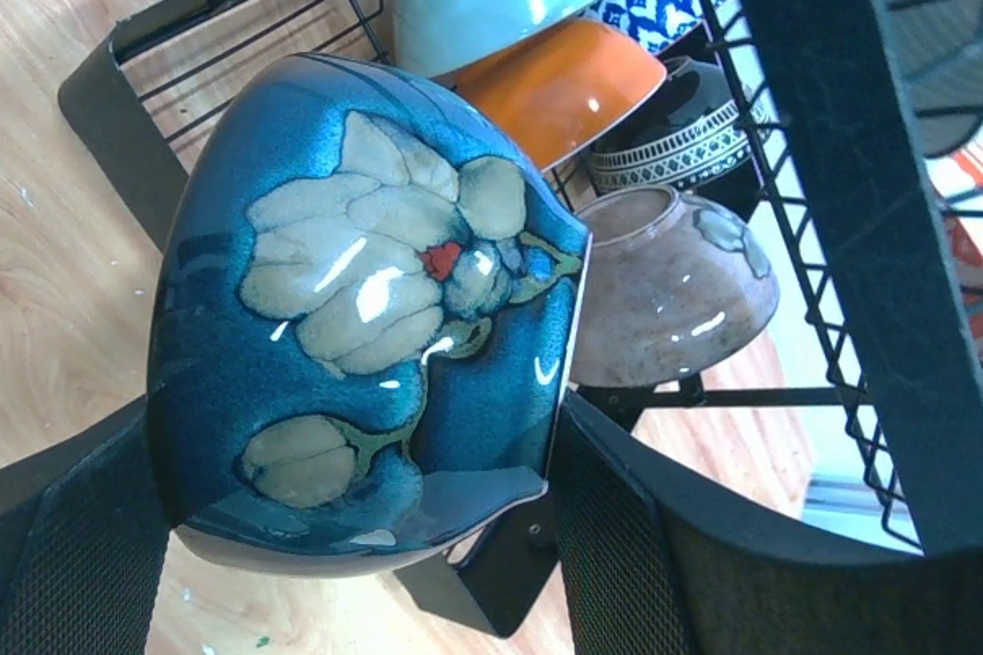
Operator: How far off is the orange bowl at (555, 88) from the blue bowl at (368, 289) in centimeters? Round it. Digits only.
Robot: 23
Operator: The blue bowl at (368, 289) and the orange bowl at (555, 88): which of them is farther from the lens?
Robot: orange bowl
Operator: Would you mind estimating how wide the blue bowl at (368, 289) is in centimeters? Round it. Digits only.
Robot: 7
